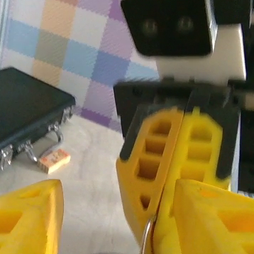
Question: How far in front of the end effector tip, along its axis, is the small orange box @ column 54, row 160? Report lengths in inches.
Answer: 13.3in

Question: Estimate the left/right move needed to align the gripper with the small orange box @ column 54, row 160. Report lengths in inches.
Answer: left: 4.4in

